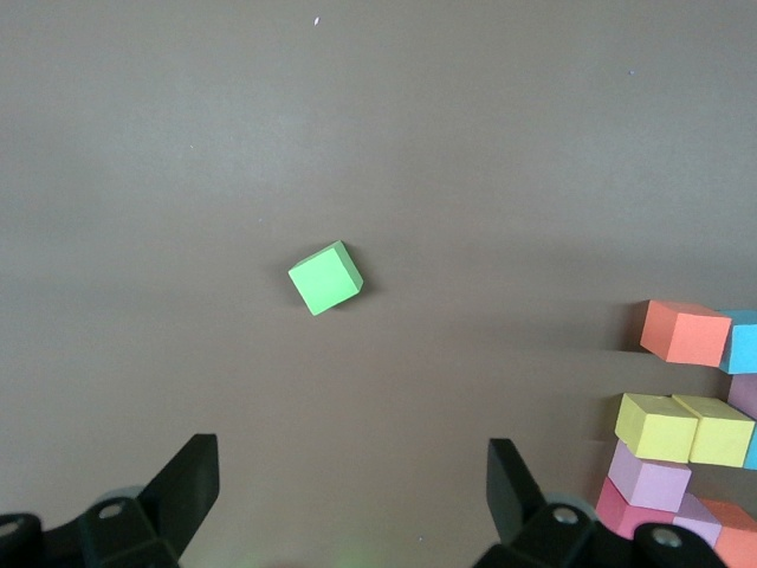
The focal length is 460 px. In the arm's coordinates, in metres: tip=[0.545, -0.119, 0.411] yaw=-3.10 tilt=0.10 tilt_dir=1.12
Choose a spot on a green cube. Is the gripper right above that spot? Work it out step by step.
Green cube: at (325, 278)
Going straight down, the gripper lands at: (389, 280)
Gap right in the picture ≈ -0.070 m
Gap up in the picture ≈ 0.013 m
Picture right, in the arm's axes = (cos(yaw), sin(yaw)) = (cos(-3.10), sin(-3.10)) = (-0.999, -0.042)
Picture up, in the arm's axes = (-sin(yaw), cos(yaw)) = (0.042, -0.999)
Move = gap right · picture right + gap up · picture up = -0.070 · (-0.999, -0.042) + 0.013 · (0.042, -0.999) = (0.070, -0.010) m
Goal = tip + move = (0.545, -0.119) + (0.070, -0.010) = (0.615, -0.129) m
Length of the move = √(0.070² + (-0.010)²) = 0.071 m
Lined up (within 0.02 m)? 0.071 ≥ 0.02, so no
